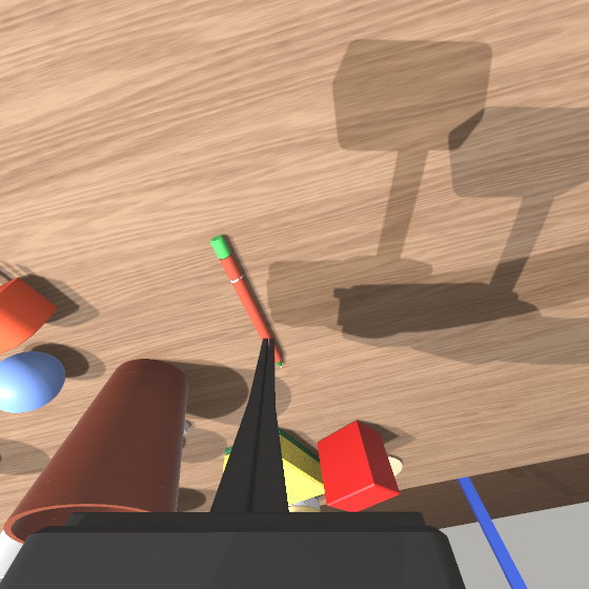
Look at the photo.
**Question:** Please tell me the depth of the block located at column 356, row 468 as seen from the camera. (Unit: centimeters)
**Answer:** I'd estimate 27.0 centimeters.

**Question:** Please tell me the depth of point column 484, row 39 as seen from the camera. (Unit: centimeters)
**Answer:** I'd estimate 12.2 centimeters.

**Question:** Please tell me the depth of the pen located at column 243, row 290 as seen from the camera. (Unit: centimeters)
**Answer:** I'd estimate 17.9 centimeters.

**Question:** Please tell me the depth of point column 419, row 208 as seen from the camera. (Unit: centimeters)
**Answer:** I'd estimate 16.5 centimeters.

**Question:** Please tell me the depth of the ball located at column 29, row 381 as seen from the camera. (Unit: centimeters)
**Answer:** I'd estimate 17.9 centimeters.

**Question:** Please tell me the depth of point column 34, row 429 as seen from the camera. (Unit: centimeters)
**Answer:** I'd estimate 25.9 centimeters.

